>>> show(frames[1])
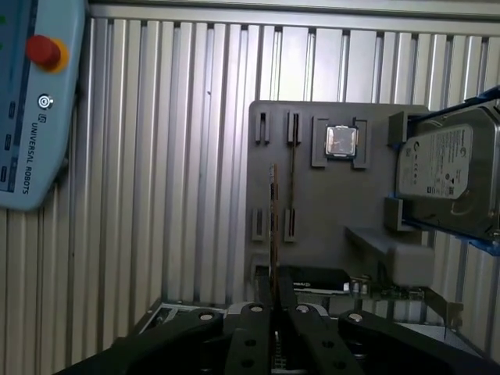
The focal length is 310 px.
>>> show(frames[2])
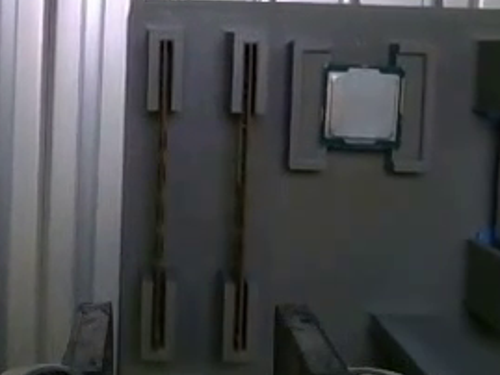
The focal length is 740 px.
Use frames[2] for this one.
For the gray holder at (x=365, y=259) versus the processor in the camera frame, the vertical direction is down.
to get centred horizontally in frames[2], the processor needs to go left.
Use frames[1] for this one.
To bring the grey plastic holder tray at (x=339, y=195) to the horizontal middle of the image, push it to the left.
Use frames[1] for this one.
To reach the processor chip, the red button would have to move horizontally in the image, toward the right.
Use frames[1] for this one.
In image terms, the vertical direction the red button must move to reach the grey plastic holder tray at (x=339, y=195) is down.
